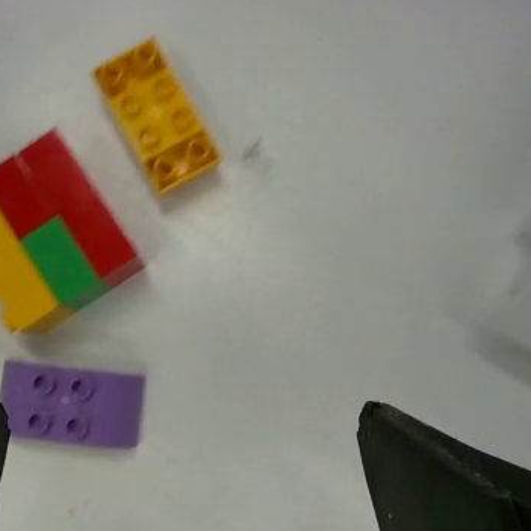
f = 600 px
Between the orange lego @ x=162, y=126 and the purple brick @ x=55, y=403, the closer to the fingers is the purple brick.
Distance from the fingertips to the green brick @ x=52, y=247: 11.7 cm.
